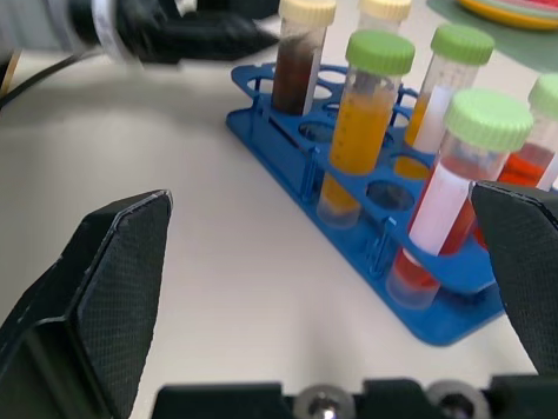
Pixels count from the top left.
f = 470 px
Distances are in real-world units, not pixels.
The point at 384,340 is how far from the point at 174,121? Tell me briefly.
Looks like 23.2 cm.

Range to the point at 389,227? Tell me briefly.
23.3 cm.

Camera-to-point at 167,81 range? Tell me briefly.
41.3 cm or so.

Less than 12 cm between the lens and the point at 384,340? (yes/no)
no

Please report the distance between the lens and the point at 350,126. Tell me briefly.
Somewhere near 25.3 cm.

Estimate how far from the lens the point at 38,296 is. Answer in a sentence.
That's 6.5 cm.

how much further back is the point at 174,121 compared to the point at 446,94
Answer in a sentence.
I'd say 9.2 cm.

